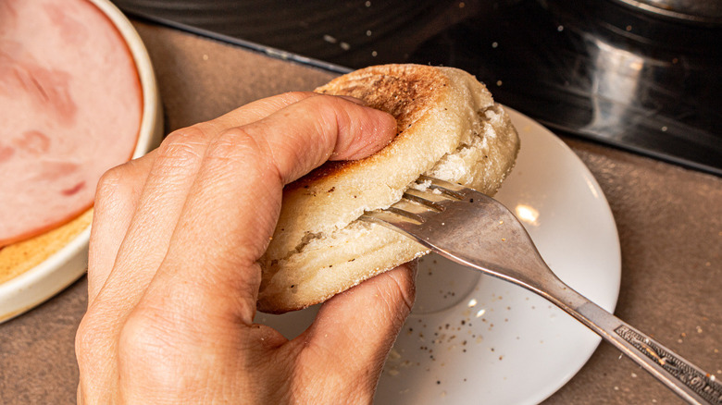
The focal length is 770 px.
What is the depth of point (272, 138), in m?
0.18
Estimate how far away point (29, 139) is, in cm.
28.6
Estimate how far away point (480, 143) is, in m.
0.21
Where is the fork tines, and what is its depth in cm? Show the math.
Pixel: (419, 202)
Opposite edges: (361, 218), (462, 186)
Apparent span = sqrt((462 - 361)**2 + (218 - 186)**2) = 106 px
Physical span ~ 2.7 cm
Distance = focal length * physical span / apparent span = 770 * 2.7 / 106 = 19.6 cm
